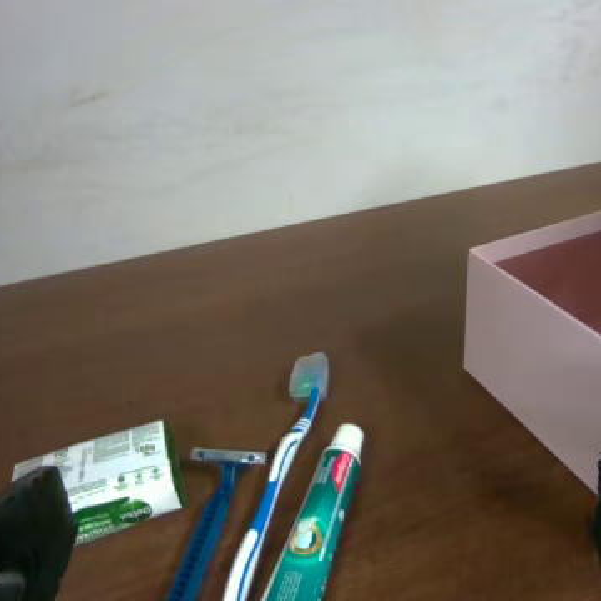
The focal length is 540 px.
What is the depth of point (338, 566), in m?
0.264
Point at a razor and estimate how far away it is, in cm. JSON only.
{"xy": [222, 459], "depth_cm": 31.3}
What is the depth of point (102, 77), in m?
0.508
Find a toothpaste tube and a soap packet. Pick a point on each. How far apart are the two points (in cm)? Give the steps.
Toothpaste tube: at (323, 503), depth ≈ 27.3 cm
Soap packet: at (104, 476), depth ≈ 29.0 cm
Gap in the image plane ≈ 11.8 cm
Depth gap = 29.0 − 27.3 = 1.7 cm
Total distance = √(gap in the image plane² + depth gap²) = √(11.8² + 1.7²) = 11.9 cm
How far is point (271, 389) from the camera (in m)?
0.385
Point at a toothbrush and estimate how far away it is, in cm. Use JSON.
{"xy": [304, 383], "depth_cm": 36.9}
